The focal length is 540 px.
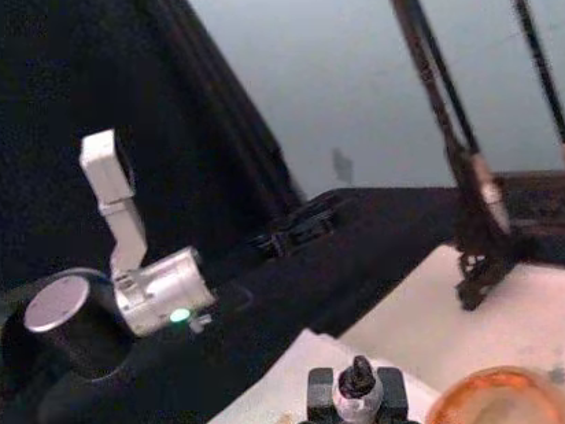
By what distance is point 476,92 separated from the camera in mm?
618

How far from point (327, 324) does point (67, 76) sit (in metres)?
0.691

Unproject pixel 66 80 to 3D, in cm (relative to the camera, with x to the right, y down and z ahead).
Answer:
(-37.8, -23.2, 98.4)

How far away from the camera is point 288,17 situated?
838mm

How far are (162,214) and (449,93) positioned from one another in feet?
2.420

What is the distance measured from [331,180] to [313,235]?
0.582m

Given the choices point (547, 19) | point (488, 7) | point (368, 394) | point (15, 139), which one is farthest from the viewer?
point (15, 139)

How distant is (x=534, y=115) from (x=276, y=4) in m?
0.450

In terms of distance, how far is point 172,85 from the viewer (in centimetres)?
106.9

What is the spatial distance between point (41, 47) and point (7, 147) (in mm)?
185

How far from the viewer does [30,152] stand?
0.953 m

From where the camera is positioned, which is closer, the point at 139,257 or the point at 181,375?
the point at 139,257

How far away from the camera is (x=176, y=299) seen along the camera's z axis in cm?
47.8

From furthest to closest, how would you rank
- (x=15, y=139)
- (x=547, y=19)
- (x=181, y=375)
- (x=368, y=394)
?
(x=15, y=139)
(x=181, y=375)
(x=547, y=19)
(x=368, y=394)

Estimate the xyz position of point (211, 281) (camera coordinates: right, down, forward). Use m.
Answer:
(-0.061, 0.062, 0.482)

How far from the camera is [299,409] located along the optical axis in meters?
0.464

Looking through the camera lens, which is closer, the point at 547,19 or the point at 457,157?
the point at 457,157

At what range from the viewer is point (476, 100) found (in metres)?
0.625

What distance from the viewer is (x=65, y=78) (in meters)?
0.983

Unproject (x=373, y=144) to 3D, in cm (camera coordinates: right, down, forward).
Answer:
(14.5, -10.7, 84.9)

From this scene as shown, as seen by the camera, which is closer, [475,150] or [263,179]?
[475,150]

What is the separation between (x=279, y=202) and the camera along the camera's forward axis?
1139 millimetres

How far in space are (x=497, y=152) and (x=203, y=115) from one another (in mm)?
628
